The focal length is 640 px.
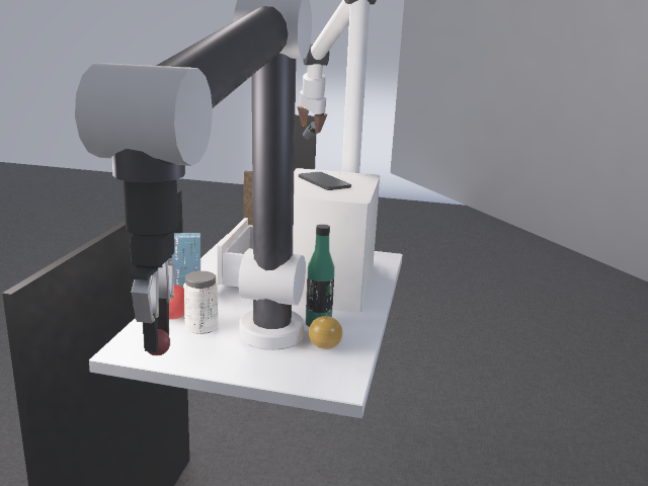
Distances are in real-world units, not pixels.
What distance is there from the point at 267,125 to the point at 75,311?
669 millimetres

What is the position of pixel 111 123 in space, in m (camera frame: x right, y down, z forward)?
(-0.226, -0.128, 0.672)

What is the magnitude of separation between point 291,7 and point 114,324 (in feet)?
3.186

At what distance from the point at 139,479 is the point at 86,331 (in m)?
0.639

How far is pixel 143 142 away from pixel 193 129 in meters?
0.061

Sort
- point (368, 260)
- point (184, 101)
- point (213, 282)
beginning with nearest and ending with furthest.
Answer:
point (184, 101)
point (213, 282)
point (368, 260)

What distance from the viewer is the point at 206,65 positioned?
794 mm

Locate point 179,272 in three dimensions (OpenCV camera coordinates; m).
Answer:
(-0.335, 0.069, 1.472)

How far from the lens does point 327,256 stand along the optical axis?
1384mm

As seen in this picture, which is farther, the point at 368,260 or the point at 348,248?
the point at 368,260

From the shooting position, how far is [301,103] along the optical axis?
2.118 meters

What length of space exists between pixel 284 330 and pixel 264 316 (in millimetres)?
50

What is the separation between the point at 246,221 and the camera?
68.86 inches

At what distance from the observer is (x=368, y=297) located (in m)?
1.601

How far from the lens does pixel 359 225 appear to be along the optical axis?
1.442 metres

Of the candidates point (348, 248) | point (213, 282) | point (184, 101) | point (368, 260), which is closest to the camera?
point (184, 101)

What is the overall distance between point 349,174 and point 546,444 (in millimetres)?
1533

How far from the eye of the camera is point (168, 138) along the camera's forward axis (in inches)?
26.24

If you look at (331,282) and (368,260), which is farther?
(368,260)

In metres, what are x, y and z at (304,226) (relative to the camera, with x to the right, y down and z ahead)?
(-0.045, -0.038, 1.465)

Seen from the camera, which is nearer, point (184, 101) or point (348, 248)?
point (184, 101)

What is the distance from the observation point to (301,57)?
3.735 feet

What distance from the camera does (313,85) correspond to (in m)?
2.033
